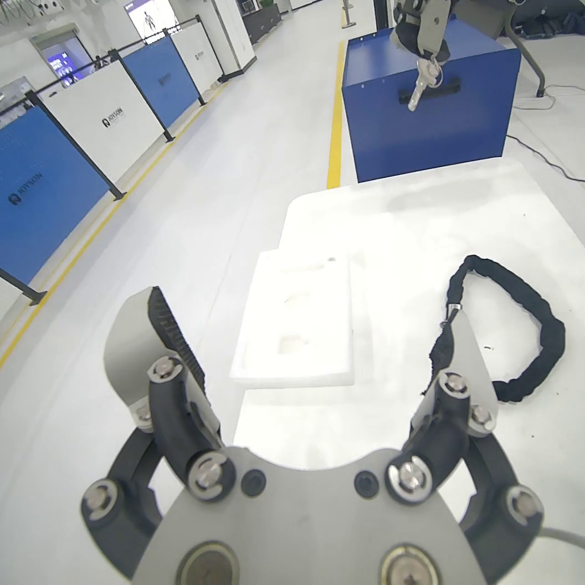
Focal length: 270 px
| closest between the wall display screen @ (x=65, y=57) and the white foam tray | The white foam tray. |
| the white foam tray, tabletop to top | 4.1 cm. |
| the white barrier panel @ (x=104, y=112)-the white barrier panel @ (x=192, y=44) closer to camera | The white barrier panel @ (x=104, y=112). |
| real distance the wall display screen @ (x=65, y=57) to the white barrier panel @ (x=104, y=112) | 267.0 cm. |
